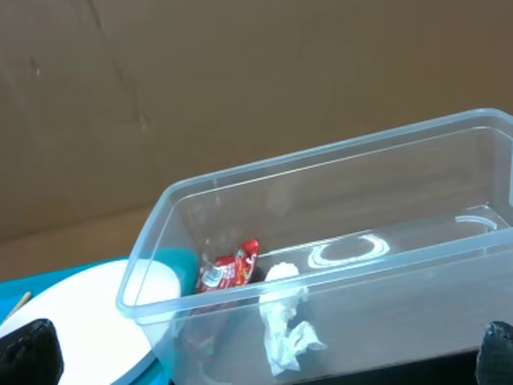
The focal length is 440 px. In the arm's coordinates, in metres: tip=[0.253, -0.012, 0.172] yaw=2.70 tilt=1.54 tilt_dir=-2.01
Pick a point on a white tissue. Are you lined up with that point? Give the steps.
White tissue: pixel (288, 342)
Spot straight below the gripper: below the image
Gap right in the image ≈ -0.024 m
Gap up in the image ≈ 0.139 m
Image right, in the arm's axes = (cos(yaw), sin(yaw)) = (cos(2.70), sin(2.70)) = (-0.904, 0.427)
Image up, in the arm's axes = (-sin(yaw), cos(yaw)) = (-0.427, -0.904)
Move = gap right × image right + gap up × image up = -0.024 × (-0.904, 0.427) + 0.139 × (-0.427, -0.904) = (-0.038, -0.136) m
New position = tip + move = (0.253, -0.012) + (-0.038, -0.136) = (0.215, -0.148) m
Distance to move = √((-0.038)² + (-0.136)²) = 0.141 m
Lined up (within 0.02 m)? 0.141 ≥ 0.02, so no
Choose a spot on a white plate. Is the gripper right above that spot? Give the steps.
White plate: pixel (107, 355)
Spot straight below the gripper: below the image
Gap right in the image ≈ -0.190 m
Gap up in the image ≈ 0.199 m
Image right, in the arm's axes = (cos(yaw), sin(yaw)) = (cos(2.70), sin(2.70)) = (-0.904, 0.427)
Image up, in the arm's axes = (-sin(yaw), cos(yaw)) = (-0.427, -0.904)
Move = gap right × image right + gap up × image up = -0.190 × (-0.904, 0.427) + 0.199 × (-0.427, -0.904) = (0.087, -0.261) m
New position = tip + move = (0.253, -0.012) + (0.087, -0.261) = (0.340, -0.273) m
Distance to move = √(0.087² + (-0.261)²) = 0.275 m
Lined up (within 0.02 m)? 0.275 ≥ 0.02, so no
